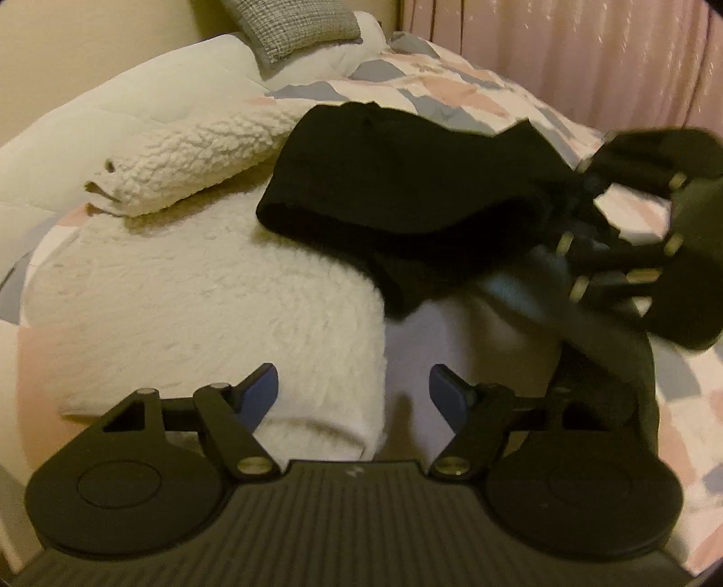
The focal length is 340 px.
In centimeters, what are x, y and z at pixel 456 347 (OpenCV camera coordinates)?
(6.8, 3.7, 21.5)

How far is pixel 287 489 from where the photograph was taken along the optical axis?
0.054 metres

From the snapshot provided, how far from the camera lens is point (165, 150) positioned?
0.670 feet

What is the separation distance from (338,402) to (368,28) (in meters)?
1.062

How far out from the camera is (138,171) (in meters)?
0.199

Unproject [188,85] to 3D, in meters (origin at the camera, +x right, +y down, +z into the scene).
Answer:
(-0.272, -0.340, 0.430)

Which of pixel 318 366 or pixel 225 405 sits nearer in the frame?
pixel 225 405

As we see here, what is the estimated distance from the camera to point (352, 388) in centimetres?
17.1

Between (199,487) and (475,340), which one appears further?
(475,340)

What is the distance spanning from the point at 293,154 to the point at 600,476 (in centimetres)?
23.7

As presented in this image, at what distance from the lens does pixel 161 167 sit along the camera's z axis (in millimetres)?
204

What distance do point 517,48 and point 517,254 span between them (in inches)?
58.11

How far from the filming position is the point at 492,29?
1.054 meters

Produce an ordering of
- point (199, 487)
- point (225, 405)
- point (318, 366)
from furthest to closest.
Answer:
point (318, 366) > point (225, 405) > point (199, 487)

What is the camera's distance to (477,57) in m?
1.187

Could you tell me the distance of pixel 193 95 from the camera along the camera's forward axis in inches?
17.16

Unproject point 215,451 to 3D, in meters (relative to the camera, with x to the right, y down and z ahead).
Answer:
(-0.032, 0.037, 0.067)

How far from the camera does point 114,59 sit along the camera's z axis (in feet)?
1.290

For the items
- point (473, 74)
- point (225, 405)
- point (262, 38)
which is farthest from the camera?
point (473, 74)

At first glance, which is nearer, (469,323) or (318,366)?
(318,366)

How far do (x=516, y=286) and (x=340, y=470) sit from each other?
0.665 feet

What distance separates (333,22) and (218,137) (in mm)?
637

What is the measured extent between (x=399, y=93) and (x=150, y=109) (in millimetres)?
434
